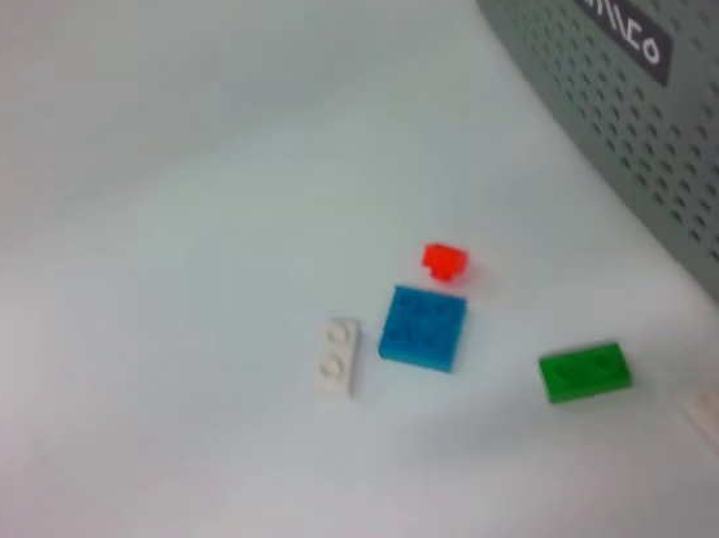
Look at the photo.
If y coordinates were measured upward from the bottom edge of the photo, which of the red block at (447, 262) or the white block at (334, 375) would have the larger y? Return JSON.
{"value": "the red block"}
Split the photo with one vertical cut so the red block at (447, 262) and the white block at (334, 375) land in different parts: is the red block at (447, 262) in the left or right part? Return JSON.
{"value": "right"}
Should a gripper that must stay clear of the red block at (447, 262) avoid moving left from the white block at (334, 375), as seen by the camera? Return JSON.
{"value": "no"}
